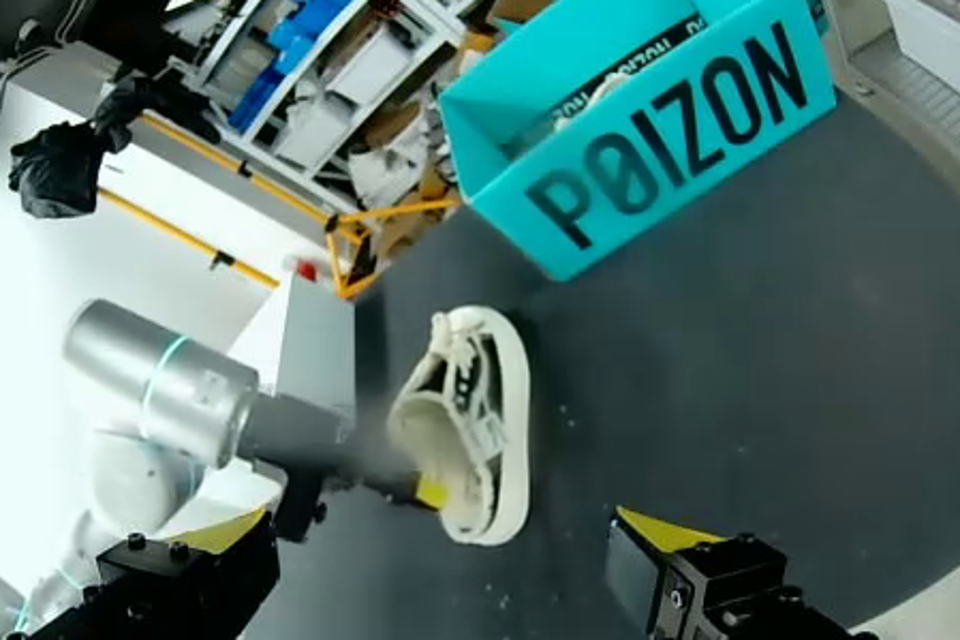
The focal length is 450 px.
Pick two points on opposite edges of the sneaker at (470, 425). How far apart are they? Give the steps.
True size ~ 13.4 cm
Opposite edges: (387, 424), (526, 426)
Size in the image = sqrt((526 - 387)**2 + (426 - 424)**2) = 139 px
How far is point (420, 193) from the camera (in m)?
2.463
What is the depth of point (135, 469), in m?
0.314
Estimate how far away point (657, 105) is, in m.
0.307
